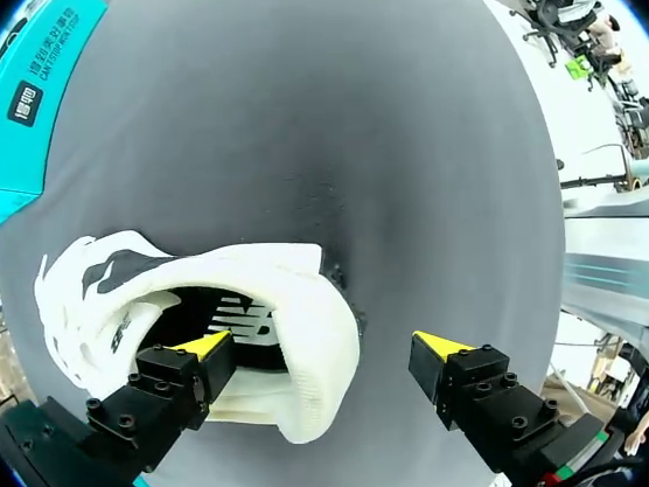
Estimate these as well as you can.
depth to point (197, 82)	6 in.
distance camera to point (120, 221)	6 in.
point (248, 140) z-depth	7 in.
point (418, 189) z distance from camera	7 in.
